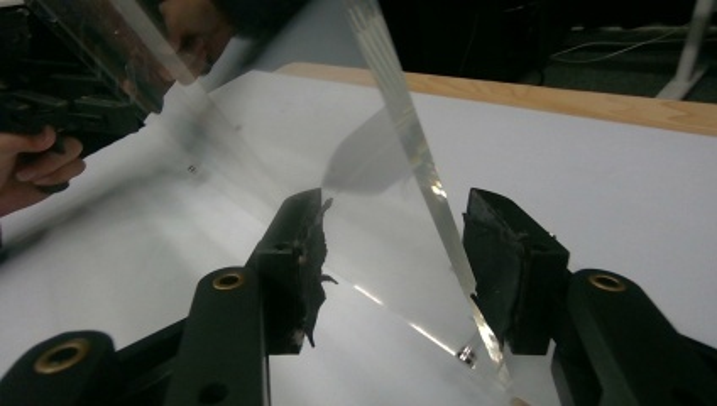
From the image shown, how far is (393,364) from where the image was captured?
0.171 meters

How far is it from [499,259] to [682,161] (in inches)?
8.43

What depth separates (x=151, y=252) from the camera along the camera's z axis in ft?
0.954

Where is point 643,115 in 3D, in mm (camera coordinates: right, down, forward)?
(227, -69, 290)

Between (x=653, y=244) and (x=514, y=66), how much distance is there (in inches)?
67.53

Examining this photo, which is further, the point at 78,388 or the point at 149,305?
the point at 149,305

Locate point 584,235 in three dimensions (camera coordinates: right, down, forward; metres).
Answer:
(0.122, 0.018, 0.197)

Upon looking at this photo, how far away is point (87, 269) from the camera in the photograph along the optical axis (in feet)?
0.975

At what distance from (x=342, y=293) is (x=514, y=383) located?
0.097 meters

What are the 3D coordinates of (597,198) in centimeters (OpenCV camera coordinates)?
(14.0, -0.2, 21.3)

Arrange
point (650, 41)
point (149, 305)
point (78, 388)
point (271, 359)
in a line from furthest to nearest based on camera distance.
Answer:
point (650, 41), point (149, 305), point (271, 359), point (78, 388)

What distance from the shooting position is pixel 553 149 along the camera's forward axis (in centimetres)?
25.8

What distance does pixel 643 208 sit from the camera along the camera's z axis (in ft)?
0.655

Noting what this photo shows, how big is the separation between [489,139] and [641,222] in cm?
12.1

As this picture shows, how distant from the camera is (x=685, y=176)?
0.686ft

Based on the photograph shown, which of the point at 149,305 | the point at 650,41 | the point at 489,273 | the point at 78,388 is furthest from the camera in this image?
the point at 650,41

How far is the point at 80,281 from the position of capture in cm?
28.6

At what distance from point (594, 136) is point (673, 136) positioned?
44mm

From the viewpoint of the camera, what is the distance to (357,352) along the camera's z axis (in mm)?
181

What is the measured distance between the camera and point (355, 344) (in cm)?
18.4

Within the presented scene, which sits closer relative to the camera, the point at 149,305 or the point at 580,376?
the point at 580,376

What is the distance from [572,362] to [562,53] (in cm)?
205.0

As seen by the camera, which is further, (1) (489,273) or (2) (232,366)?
(1) (489,273)
